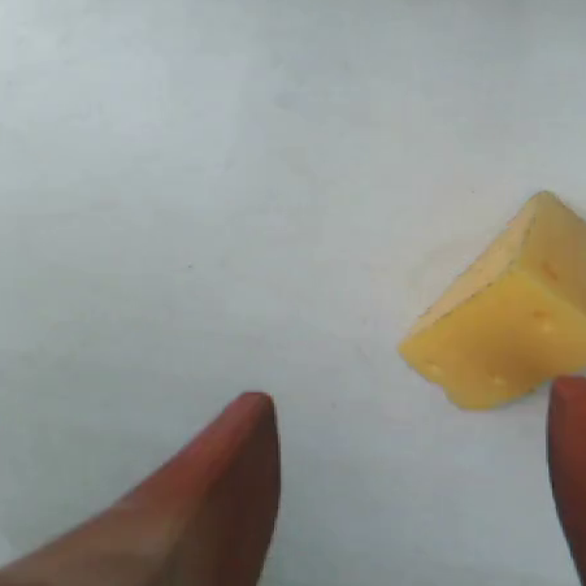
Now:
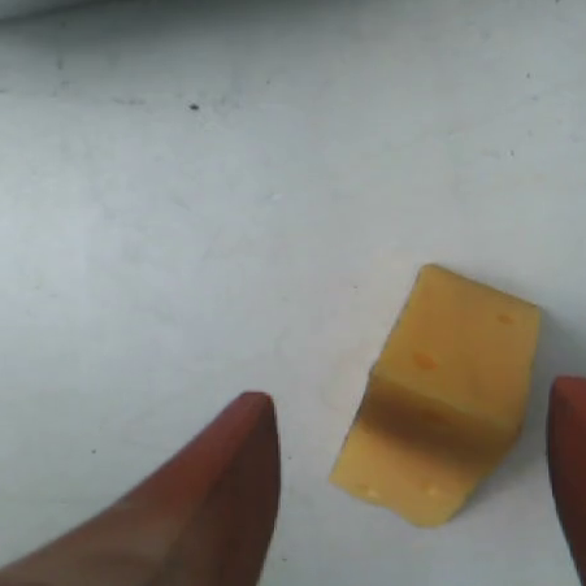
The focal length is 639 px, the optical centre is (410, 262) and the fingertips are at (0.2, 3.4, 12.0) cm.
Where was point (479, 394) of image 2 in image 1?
out of view
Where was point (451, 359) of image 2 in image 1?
[568, 275]
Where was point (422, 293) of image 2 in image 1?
[543, 213]
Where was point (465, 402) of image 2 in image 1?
[578, 313]
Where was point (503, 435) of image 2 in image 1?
out of view
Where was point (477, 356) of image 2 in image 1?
out of view
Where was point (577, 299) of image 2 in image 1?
out of view
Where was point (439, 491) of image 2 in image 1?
[505, 382]
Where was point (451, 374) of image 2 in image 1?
[569, 288]
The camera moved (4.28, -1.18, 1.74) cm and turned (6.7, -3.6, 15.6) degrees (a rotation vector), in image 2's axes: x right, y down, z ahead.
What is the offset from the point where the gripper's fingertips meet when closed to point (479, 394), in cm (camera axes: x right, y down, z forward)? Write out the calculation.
Same point in image 1: out of view, so can't triangulate
Depth by eye ~ 13.4 cm
Right of the camera = (x - centre x) * depth / focal length = (479 - 410) * 13.4 / 639 = 1.4 cm
Down from the camera = (y - centre y) * depth / focal length = (394 - 262) * 13.4 / 639 = 2.8 cm
Offset = (right, down, depth) - fingertips = (1.4, 2.8, 13.4) - (0.2, 3.4, 12.0) = (1.2, -0.6, 1.4) cm
Is that point where the fingertips would close? no
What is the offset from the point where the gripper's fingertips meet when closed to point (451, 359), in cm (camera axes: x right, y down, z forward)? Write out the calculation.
Same point in image 1: (568, 275)
Lens distortion: small
Corrected for the turn = (568, 275) rotated by (-6.7, 3.6, -15.6) degrees = (620, 301)
Shift in x = 620 - 451 = 169 px
Pixels from centre = 620 - 410 = 210 px
Depth = (focal length * move right - pixels from centre * move ahead) / shift = (639 * 4.28 - 210 * 1.74) / 169 = (2734.92 - 365.4) / 169 = 2369.52 / 169 = 14.0 cm
Right of the camera = (x - centre x) * depth / focal length = (451 - 410) * 14.0 / 639 = 0.9 cm
Down from the camera = (y - centre y) * depth / focal length = (359 - 262) * 14.0 / 639 = 2.1 cm
Offset = (right, down, depth) - fingertips = (0.9, 2.1, 14.0) - (0.2, 3.4, 12.0) = (0.7, -1.3, 2.0) cm
Is that point where the fingertips would close? no
